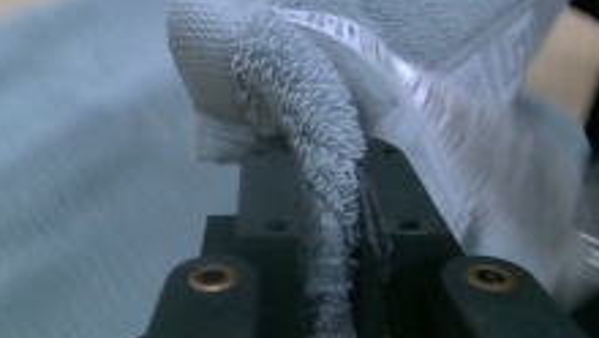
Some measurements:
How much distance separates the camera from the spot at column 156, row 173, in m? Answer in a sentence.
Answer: The range from the camera to the spot at column 156, row 173 is 0.288 metres.
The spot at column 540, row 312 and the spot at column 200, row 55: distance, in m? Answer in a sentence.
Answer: Measured in 3D, the distance from the spot at column 540, row 312 to the spot at column 200, row 55 is 0.083 metres.
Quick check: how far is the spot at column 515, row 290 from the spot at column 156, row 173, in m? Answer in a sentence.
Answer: Measured in 3D, the distance from the spot at column 515, row 290 to the spot at column 156, row 173 is 0.238 metres.
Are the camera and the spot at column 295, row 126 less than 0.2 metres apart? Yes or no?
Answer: yes
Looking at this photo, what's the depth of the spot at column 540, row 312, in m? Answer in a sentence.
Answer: The spot at column 540, row 312 has a depth from the camera of 0.066 metres.
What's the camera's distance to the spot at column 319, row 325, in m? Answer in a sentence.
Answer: From the viewpoint of this photo, the spot at column 319, row 325 is 0.092 metres away.
